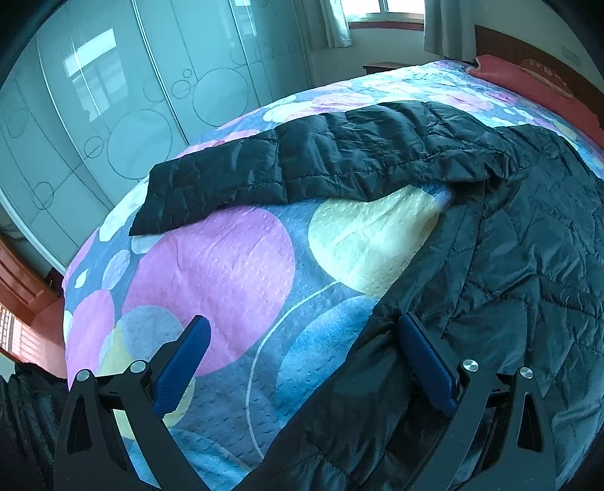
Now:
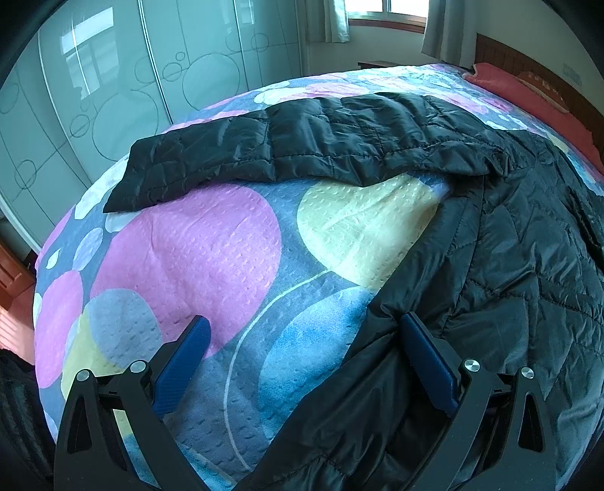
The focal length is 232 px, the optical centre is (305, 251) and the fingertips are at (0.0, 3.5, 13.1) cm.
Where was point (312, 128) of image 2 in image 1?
[318, 148]
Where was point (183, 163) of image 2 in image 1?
[201, 189]
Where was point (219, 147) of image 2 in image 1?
[234, 172]
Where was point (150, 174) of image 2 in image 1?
[171, 198]
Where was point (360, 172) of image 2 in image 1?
[365, 188]
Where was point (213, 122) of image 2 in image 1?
[226, 145]
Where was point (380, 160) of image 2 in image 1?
[383, 175]
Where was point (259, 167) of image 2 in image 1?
[271, 190]
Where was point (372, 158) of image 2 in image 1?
[376, 173]
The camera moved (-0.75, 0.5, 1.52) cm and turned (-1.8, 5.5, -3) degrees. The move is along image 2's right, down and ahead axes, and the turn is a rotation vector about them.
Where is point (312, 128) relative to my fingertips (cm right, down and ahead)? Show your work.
Match in image 1: (318, 148)
Lens distortion: too large to triangulate
Depth ≈ 18.2 cm
Right of the camera ≈ 0.5 cm
Down from the camera ≈ -10.7 cm
Offset = (right, down, depth) - fingertips = (0.5, -10.7, 18.2) - (0.0, 3.5, 13.1) = (0.5, -14.2, 5.1) cm
Would closing now pinch that exact spot? no
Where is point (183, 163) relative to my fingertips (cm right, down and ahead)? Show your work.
Match in image 1: (201, 189)
Lens distortion: too large to triangulate
Depth ≈ 17.0 cm
Right of the camera ≈ -10.6 cm
Down from the camera ≈ -7.6 cm
Offset = (right, down, depth) - fingertips = (-10.6, -7.6, 17.0) - (0.0, 3.5, 13.1) = (-10.6, -11.1, 3.9) cm
Would closing now pinch that exact spot? no
